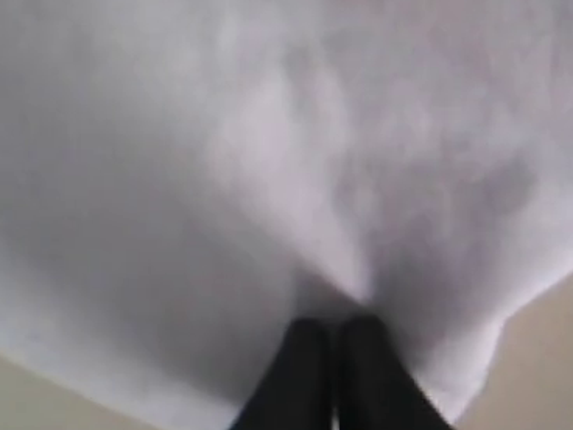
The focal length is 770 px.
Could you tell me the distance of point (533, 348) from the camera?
0.446ft

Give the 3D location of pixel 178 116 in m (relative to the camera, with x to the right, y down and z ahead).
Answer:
(-0.018, -0.016, 0.126)

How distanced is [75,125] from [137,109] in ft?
0.04

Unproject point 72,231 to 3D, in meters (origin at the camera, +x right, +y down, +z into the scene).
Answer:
(-0.038, 0.003, 0.139)

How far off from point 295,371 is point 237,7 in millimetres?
56

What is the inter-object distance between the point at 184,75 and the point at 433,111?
4.0 centimetres

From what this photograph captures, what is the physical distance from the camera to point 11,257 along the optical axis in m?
0.14

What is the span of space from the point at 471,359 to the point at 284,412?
0.06 meters

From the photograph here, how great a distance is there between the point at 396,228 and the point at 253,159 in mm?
26

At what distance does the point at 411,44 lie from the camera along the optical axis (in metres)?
0.12

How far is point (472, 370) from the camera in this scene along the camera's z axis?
13.6cm

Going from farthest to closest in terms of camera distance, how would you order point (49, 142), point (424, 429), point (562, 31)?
point (49, 142)
point (562, 31)
point (424, 429)

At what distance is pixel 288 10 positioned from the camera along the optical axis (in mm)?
116

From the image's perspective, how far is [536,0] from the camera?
0.354 ft

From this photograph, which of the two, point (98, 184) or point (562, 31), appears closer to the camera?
point (562, 31)

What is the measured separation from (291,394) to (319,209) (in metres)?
0.04

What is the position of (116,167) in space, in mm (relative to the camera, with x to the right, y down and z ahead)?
(-29, -8, 132)

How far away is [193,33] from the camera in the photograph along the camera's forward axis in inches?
4.73

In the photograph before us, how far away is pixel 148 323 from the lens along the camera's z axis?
0.14 m

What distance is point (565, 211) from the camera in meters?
0.12

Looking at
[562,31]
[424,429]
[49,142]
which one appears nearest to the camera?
[424,429]

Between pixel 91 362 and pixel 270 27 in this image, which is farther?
pixel 91 362

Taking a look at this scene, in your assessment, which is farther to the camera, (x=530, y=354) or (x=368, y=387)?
(x=530, y=354)
